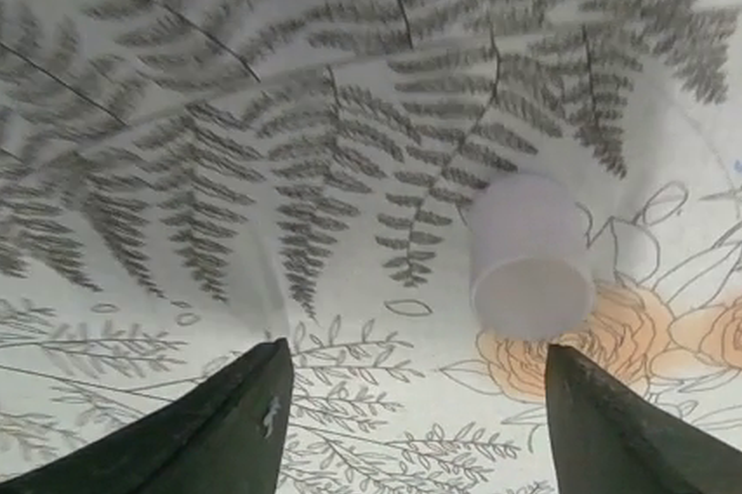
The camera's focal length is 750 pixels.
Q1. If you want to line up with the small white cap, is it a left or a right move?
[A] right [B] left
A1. [A]

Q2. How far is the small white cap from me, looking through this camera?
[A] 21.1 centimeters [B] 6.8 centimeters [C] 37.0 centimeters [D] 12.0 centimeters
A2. [D]

